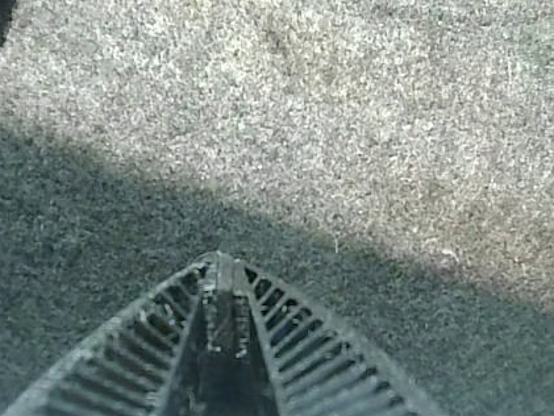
Question: How far off is pixel column 469, row 190 from whoever took this picture? Answer in mm. Number only.
Answer: 150

Question: Quick sanity check: pixel column 234, row 277 more than 80 mm out from the camera?
Answer: Yes

Question: Say the depth of pixel column 488, row 73. Answer in mm. Number only.
Answer: 155

Question: From this vantage point, how far off is pixel column 54, row 94? Answer in mm. Number only.
Answer: 145

Question: Quick sanity check: pixel column 383, row 231 more than 300 mm out from the camera?
Answer: No

Question: Find the distance between pixel column 380, row 183 and the camera. Answer in mm. Number only.
Answer: 148

Question: Camera-to-pixel column 184, row 137 range? Answer in mm. Number only.
Answer: 146

